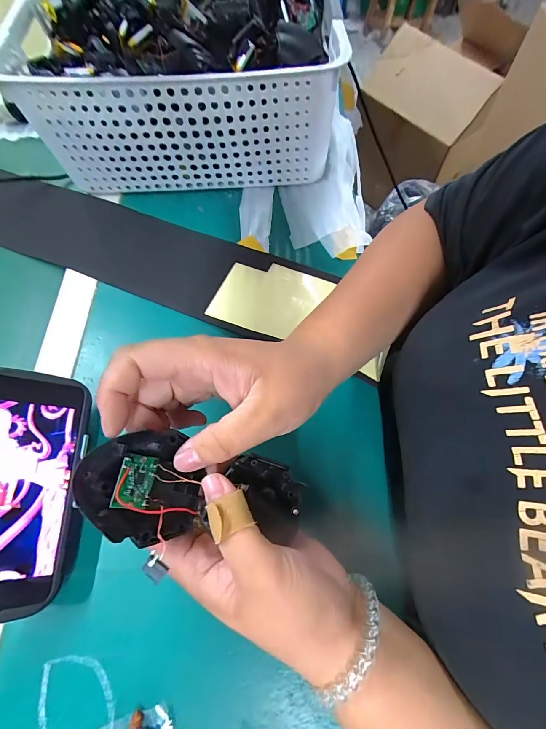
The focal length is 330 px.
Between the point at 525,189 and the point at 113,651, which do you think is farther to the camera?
the point at 113,651

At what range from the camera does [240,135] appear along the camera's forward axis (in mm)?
382

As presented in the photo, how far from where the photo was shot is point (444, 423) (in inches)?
7.95

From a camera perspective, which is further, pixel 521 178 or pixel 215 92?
pixel 215 92

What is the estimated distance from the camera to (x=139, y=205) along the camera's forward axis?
44.9 centimetres

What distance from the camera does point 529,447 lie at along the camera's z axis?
0.513ft

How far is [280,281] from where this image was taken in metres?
0.375

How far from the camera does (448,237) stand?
0.265 meters

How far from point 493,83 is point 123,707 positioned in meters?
1.823

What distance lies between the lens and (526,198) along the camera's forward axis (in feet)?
0.643

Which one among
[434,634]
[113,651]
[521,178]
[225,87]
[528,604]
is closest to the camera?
[528,604]

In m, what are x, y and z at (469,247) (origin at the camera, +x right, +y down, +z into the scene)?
(0.151, -0.087, 0.249)

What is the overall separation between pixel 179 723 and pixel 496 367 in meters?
0.305

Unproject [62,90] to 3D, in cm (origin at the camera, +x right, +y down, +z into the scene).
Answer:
(-19.4, -25.5, 35.1)

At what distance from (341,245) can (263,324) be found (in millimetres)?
138

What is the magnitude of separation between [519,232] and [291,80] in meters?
0.269

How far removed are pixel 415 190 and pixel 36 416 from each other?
100.4 cm

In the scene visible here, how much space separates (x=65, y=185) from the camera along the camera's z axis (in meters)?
0.471

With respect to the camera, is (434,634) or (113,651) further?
(113,651)

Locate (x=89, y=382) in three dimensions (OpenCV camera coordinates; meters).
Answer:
(-0.176, 0.021, 0.338)

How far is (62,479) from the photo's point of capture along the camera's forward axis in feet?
0.886

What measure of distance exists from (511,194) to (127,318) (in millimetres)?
351

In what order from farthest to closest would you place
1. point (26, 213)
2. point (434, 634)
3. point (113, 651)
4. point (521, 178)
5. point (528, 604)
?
1. point (26, 213)
2. point (113, 651)
3. point (521, 178)
4. point (434, 634)
5. point (528, 604)
